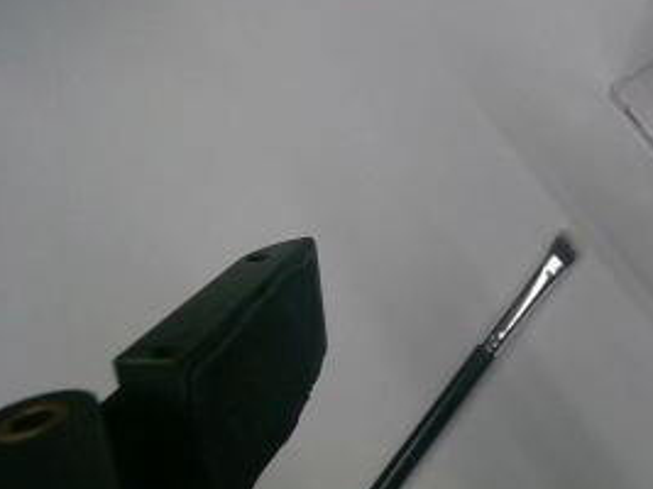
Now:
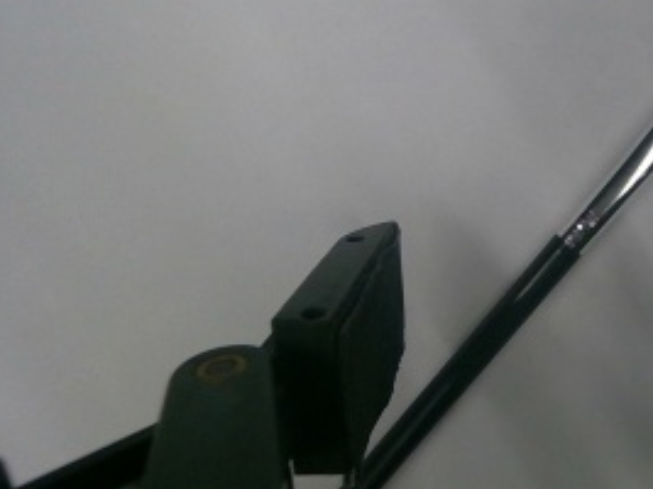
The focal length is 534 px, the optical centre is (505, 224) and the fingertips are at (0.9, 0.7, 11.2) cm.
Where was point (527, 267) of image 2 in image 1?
[458, 369]
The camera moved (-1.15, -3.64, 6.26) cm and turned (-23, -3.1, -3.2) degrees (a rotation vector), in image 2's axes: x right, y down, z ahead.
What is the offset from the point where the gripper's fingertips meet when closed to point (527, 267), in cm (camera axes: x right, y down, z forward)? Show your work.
Match in image 1: (458, 369)
Lens distortion: small
With the camera's turn undone = (458, 369) rotated by (23, 3.1, 3.2) degrees = (486, 149)
Disparity in y = 149 - 267 = -118 px
Pixels from centre = 149 - 224 = -75 px
Depth = (focal length * move down - pixels from centre * move ahead) / disparity = (534 * (-3.64) - (-75) * 6.26) / (-118) = (-1943.76 - (-469.5)) / (-118) = -1474.26 / (-118) = 12.5 cm
Right of the camera = (x - centre x) * depth / focal length = (527 - 505) * 12.5 / 534 = 0.5 cm
Down from the camera = (y - centre y) * depth / focal length = (267 - 224) * 12.5 / 534 = 1.0 cm
From the fingertips = (right, down, depth) - fingertips = (0.5, 1.0, 12.5) - (0.9, 0.7, 11.2) = (-0.4, 0.3, 1.3) cm
If I closed now, would that point be between the fingertips? maybe
